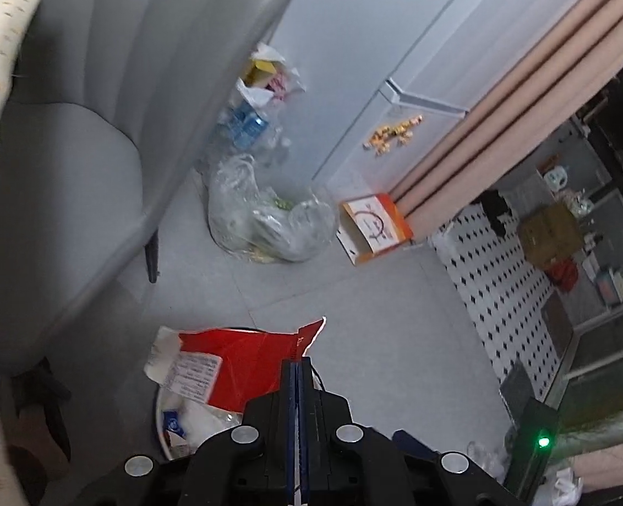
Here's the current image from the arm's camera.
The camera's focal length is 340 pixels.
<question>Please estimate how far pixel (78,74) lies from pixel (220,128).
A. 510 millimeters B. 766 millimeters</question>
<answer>A</answer>
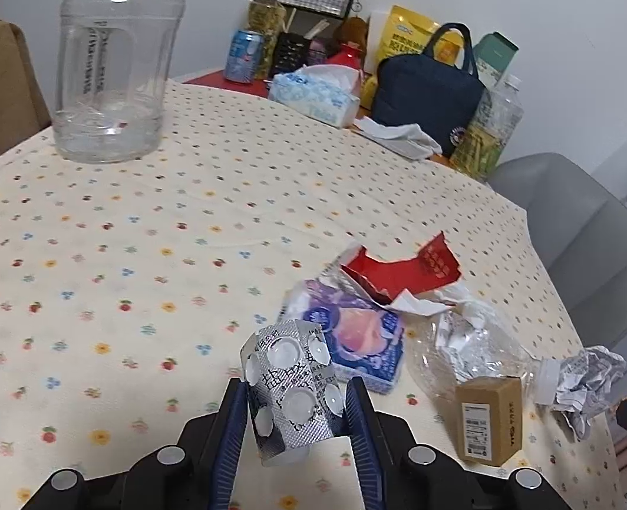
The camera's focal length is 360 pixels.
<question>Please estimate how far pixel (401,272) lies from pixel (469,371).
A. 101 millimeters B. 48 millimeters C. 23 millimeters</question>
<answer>A</answer>
